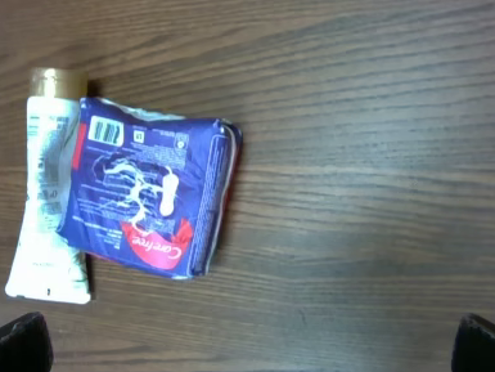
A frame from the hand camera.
If this photo were rotated a quarter turn clockwise, which part would the barcode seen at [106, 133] end up in, bottom or top? Return JSON.
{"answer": "top"}
With sorted(objs, key=lambda o: -o.x), would the purple pack appear before or after a detection at the image's centre column? Return JSON.
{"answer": "after"}
Is the gripper's left side, from the camera's view, the side facing the barcode? Return JSON.
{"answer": "yes"}
To drop the purple pack out of the shot soonest, which way should the camera pan, left or right? Return JSON.
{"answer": "right"}
